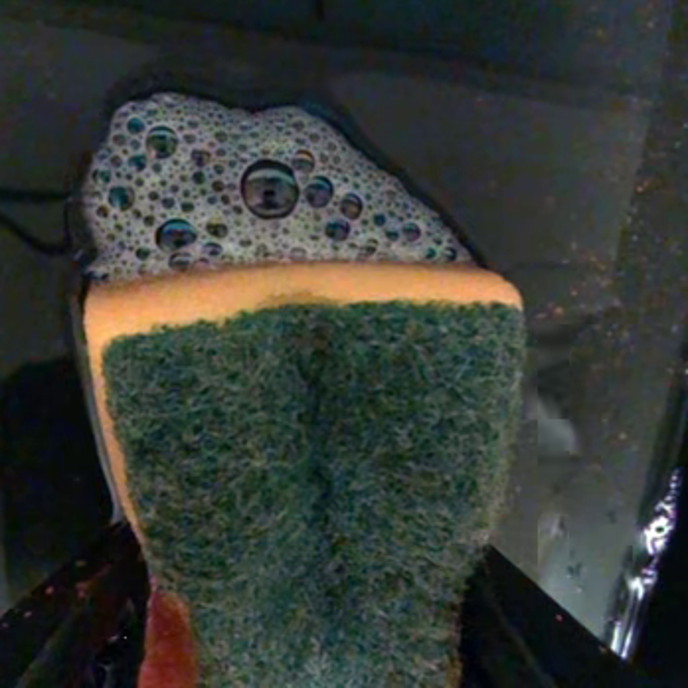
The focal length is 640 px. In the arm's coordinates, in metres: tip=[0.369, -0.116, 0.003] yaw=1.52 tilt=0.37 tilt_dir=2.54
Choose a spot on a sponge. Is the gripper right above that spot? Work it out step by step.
Sponge: pixel (315, 473)
Where the gripper would land: (284, 560)
Offset right in the picture ≈ 0.001 m
Offset up in the picture ≈ 0.019 m
Picture right, in the arm's axes = (cos(yaw), sin(yaw)) = (cos(1.52), sin(1.52)) = (0.051, 0.999)
Picture up, in the arm's axes = (-sin(yaw), cos(yaw)) = (-0.999, 0.051)
Move = offset right × picture right + offset up × picture up = 0.001 × (0.051, 0.999) + 0.019 × (-0.999, 0.051) = (-0.019, 0.002) m
Target = tip + move = (0.369, -0.116) + (-0.019, 0.002) = (0.350, -0.114) m
Distance to move = √((-0.019)² + 0.002²) = 0.019 m
Lined up (within 0.02 m)? 0.019 < 0.02, so yes
